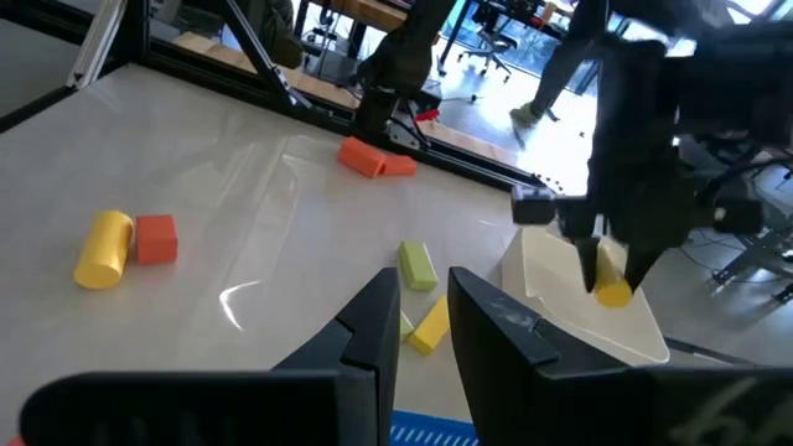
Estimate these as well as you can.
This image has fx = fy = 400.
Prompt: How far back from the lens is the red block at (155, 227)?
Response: about 33.8 cm

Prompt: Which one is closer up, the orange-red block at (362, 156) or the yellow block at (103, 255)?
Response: the yellow block

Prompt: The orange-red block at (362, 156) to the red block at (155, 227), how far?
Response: about 29.4 cm

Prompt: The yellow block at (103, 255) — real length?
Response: about 6.7 cm

